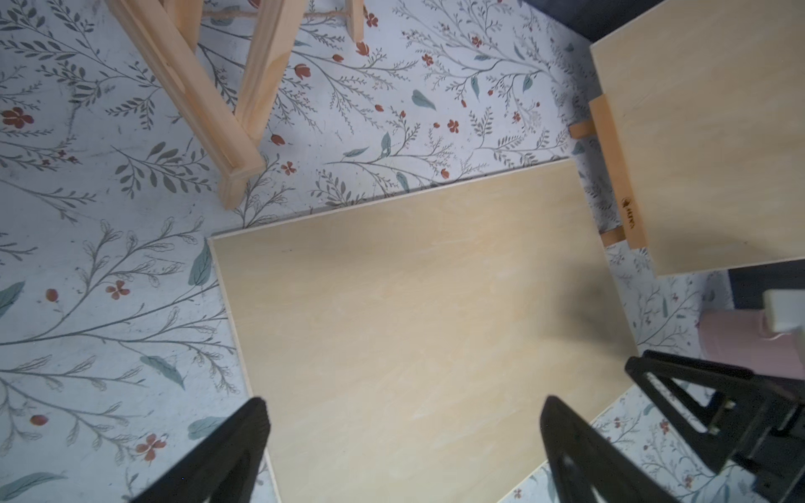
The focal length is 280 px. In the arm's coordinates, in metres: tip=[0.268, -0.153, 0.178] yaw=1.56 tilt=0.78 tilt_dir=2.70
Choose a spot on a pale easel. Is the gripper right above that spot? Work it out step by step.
Pale easel: pixel (160, 28)
Going straight down, the gripper lands at: (330, 356)
Gap right in the picture ≈ -0.115 m
Gap up in the picture ≈ 0.175 m
Picture right, in the arm's axes = (cos(yaw), sin(yaw)) = (cos(1.56), sin(1.56)) = (0.011, 1.000)
Picture up, in the arm's axes = (-sin(yaw), cos(yaw)) = (-1.000, 0.011)
Move = gap right × picture right + gap up × picture up = -0.115 × (0.011, 1.000) + 0.175 × (-1.000, 0.011) = (-0.176, -0.113) m
New position = tip + move = (0.268, -0.153) + (-0.176, -0.113) = (0.092, -0.266) m
Length of the move = √((-0.176)² + (-0.113)²) = 0.209 m
Lined up (within 0.02 m)? 0.209 ≥ 0.02, so no
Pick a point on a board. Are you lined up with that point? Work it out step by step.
Board: pixel (420, 309)
Going straight down, the gripper lands at: (330, 356)
Gap right in the picture ≈ 0.085 m
Gap up in the picture ≈ 0.037 m
Picture right, in the arm's axes = (cos(yaw), sin(yaw)) = (cos(1.56), sin(1.56)) = (0.011, 1.000)
Picture up, in the arm's axes = (-sin(yaw), cos(yaw)) = (-1.000, 0.011)
Move = gap right × picture right + gap up × picture up = 0.085 × (0.011, 1.000) + 0.037 × (-1.000, 0.011) = (-0.036, 0.085) m
New position = tip + move = (0.268, -0.153) + (-0.036, 0.085) = (0.232, -0.068) m
Length of the move = √((-0.036)² + 0.085²) = 0.092 m
Lined up (within 0.02 m)? 0.092 ≥ 0.02, so no
